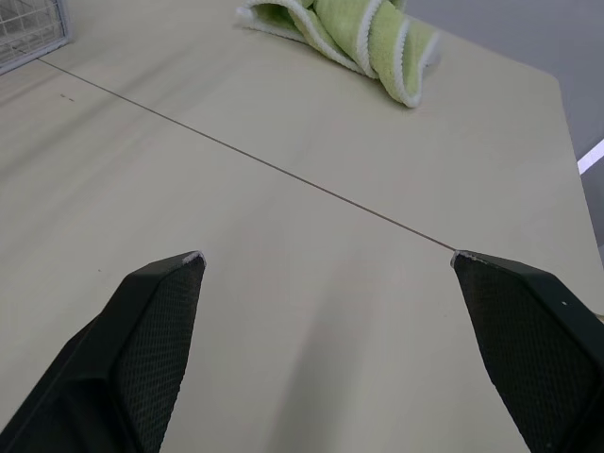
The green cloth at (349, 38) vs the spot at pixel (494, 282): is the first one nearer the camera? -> No.
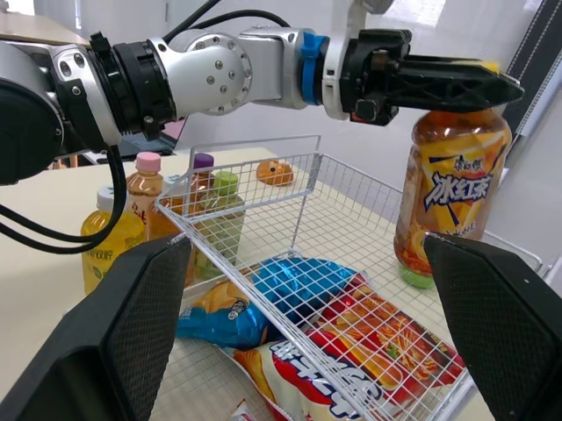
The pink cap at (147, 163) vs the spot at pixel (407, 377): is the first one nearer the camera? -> No.
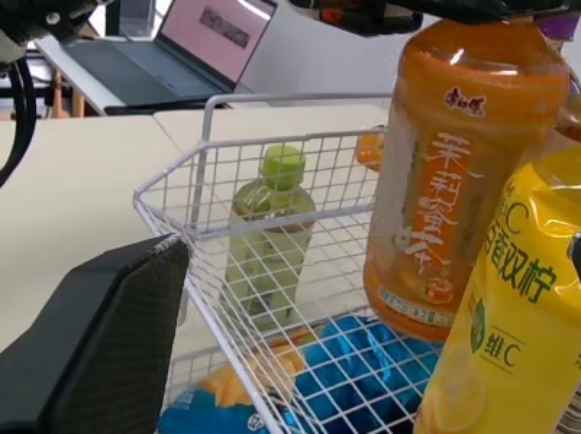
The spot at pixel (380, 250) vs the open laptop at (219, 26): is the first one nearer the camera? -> Yes.
